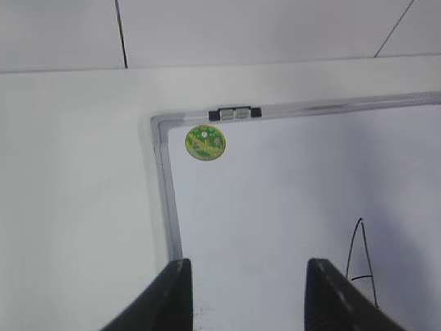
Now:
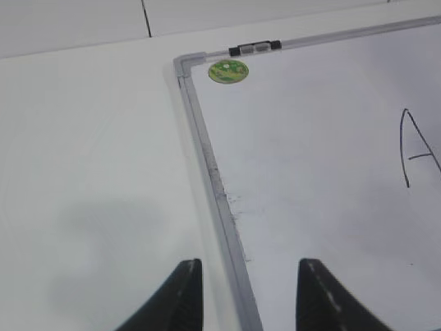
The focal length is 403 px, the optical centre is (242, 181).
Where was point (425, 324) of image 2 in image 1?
out of view
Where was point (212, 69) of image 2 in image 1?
[189, 137]
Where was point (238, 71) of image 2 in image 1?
[215, 143]
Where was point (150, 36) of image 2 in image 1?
[126, 67]
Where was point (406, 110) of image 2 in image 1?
[361, 220]
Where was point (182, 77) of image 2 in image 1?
[158, 145]
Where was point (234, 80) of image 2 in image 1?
[210, 157]
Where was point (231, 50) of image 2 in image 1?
[210, 114]
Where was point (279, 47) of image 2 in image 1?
[259, 115]
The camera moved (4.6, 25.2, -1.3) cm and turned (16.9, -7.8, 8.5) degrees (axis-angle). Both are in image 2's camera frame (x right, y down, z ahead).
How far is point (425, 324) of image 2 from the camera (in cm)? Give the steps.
In image 1: out of view, so can't triangulate
Depth ≈ 32.7 cm
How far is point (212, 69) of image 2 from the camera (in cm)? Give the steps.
In image 1: (189, 137)
Lens distortion: small
Corrected for the turn = (189, 137) rotated by (-16.9, 7.8, -8.5) degrees = (247, 261)
Shift in y = 261 - 69 = 192 px
Pixels from centre = 261 - 181 = 80 px
Depth = (focal length × move down - pixels from centre × move ahead) / shift = (403 × 25.2 - 80 × (-1.3)) / 192 = (10155.6 - (-104)) / 192 = 10259.6 / 192 = 53.4 cm
